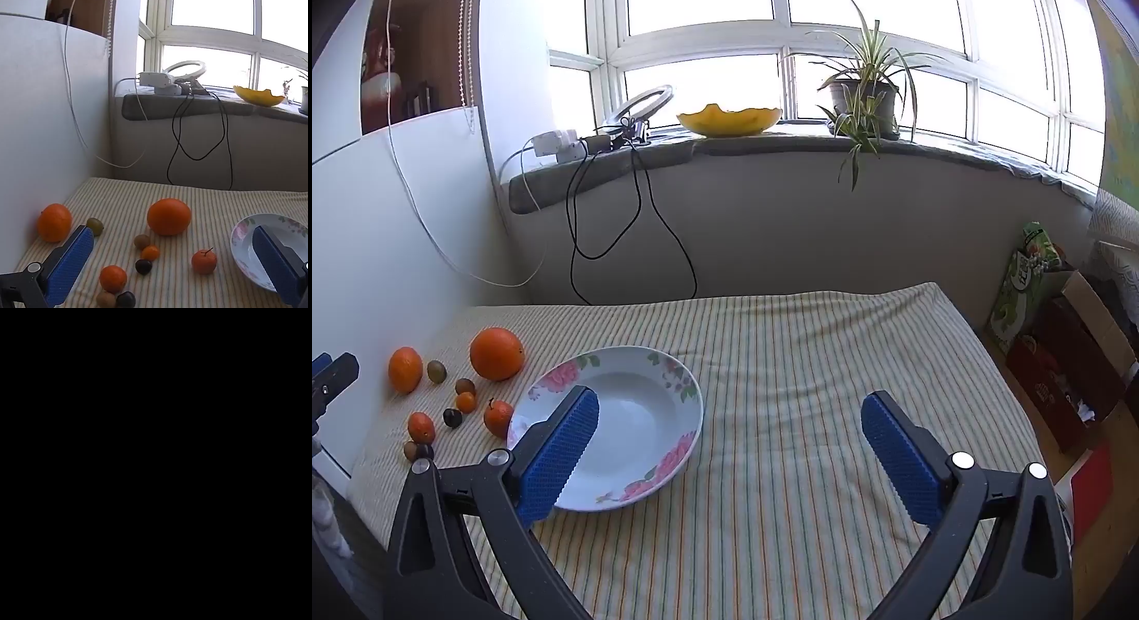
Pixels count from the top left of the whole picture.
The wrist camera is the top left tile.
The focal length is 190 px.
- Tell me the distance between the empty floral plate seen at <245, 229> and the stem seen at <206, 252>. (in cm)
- 9.7cm
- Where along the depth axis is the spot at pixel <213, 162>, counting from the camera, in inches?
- 23.8in
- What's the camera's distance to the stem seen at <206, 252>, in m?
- 0.231m
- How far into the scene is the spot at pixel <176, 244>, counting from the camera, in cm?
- 28.9cm
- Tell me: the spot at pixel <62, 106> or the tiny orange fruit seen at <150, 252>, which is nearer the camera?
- the tiny orange fruit seen at <150, 252>
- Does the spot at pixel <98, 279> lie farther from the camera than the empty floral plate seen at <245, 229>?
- nope
